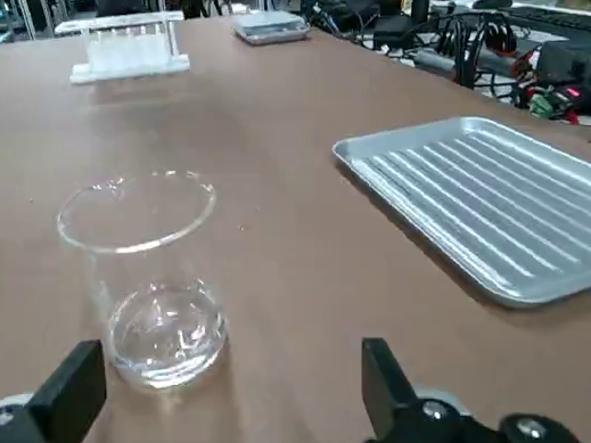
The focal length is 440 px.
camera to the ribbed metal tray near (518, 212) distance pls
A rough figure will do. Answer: 36 centimeters
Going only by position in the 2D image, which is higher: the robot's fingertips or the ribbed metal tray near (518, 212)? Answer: the ribbed metal tray near (518, 212)
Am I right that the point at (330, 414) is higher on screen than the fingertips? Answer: no
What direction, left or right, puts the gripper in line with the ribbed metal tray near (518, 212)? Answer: right
